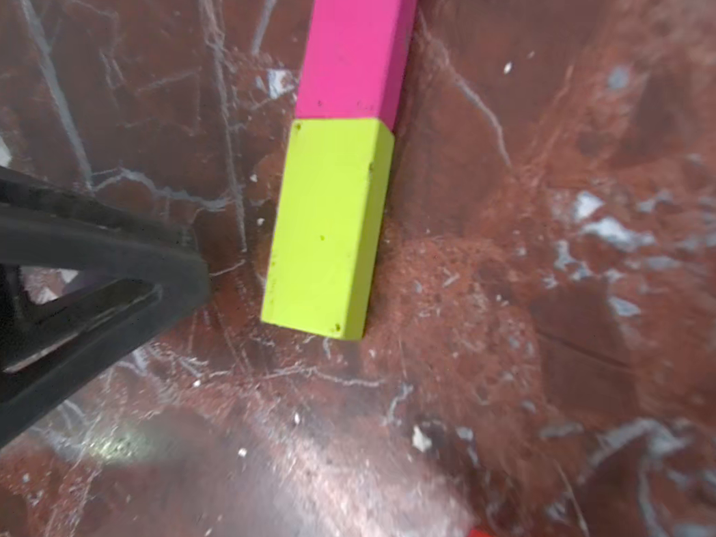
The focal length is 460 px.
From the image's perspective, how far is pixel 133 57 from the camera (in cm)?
20.3

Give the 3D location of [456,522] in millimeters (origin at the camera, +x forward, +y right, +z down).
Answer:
(125, 27, 66)

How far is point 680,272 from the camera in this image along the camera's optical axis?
0.374ft

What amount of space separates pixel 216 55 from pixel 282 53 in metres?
0.032

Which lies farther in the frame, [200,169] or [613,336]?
[200,169]

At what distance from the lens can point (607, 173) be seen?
123 mm

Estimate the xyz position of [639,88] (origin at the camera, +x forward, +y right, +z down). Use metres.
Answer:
(0.123, 0.068, -0.041)

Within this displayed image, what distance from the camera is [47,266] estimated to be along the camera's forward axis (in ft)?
0.358

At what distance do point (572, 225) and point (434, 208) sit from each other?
1.44 inches

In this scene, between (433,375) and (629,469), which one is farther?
(433,375)

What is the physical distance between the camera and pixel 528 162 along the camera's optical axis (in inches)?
5.14

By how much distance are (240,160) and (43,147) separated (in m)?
0.128

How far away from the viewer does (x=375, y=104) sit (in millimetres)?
134

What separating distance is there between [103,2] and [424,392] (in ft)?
0.724

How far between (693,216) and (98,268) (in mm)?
147

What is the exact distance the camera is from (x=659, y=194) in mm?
118

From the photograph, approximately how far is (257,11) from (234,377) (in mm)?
127

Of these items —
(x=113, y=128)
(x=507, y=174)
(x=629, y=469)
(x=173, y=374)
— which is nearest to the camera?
(x=629, y=469)

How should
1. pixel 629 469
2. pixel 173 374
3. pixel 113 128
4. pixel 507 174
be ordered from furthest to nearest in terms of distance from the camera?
1. pixel 113 128
2. pixel 173 374
3. pixel 507 174
4. pixel 629 469

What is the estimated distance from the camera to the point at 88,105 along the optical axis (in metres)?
0.213

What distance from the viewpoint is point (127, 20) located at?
208 mm

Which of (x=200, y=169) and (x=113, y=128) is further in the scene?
(x=113, y=128)

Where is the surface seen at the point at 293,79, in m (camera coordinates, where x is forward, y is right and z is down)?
(0.166, -0.024, -0.061)
